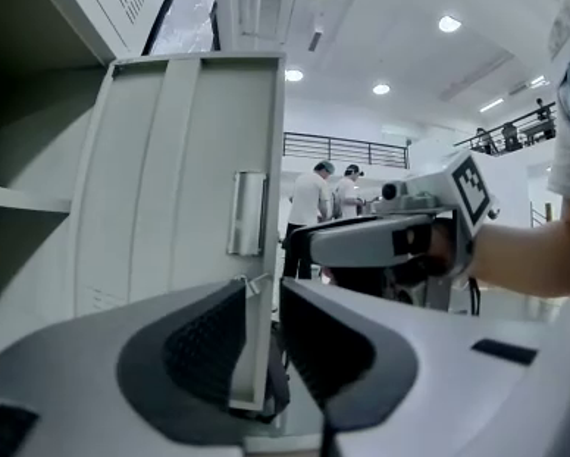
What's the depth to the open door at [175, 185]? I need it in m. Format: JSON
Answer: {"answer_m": 0.22}
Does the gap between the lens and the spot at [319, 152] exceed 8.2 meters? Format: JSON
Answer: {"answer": false}
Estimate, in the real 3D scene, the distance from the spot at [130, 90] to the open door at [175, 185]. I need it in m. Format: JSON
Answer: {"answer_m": 0.16}
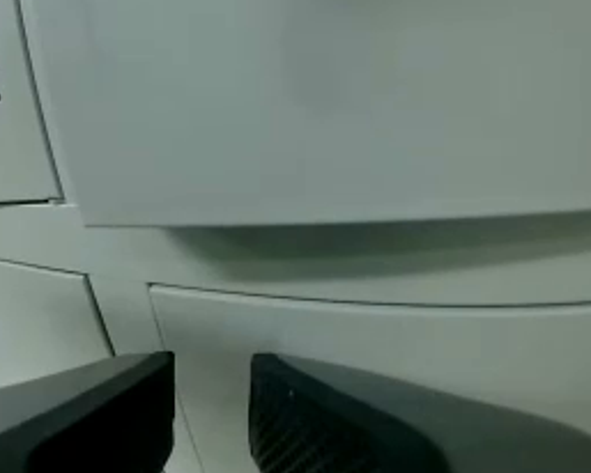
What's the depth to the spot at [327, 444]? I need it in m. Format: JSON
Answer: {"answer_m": 0.08}
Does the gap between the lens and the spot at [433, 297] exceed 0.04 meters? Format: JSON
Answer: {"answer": true}
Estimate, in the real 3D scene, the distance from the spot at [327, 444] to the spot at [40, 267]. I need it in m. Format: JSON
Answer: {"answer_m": 0.13}
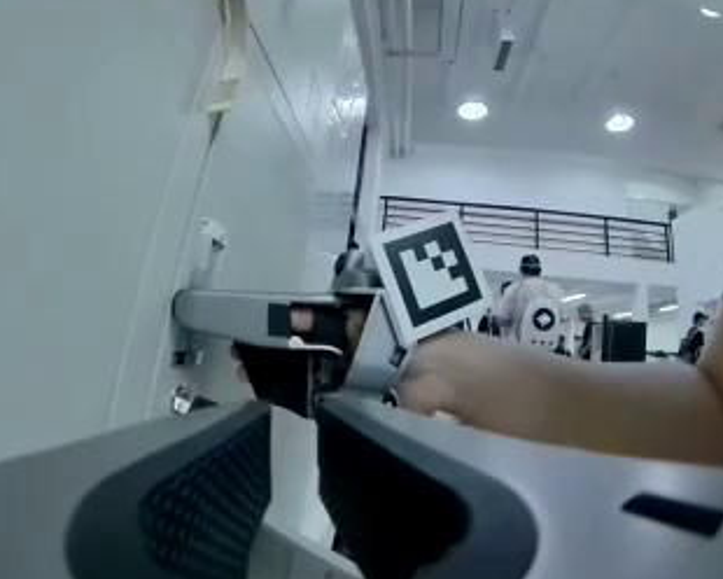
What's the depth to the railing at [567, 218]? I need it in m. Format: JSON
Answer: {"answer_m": 5.47}
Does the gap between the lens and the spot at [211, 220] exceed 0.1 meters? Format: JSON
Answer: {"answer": true}
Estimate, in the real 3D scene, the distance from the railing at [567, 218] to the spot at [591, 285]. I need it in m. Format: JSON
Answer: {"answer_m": 1.13}
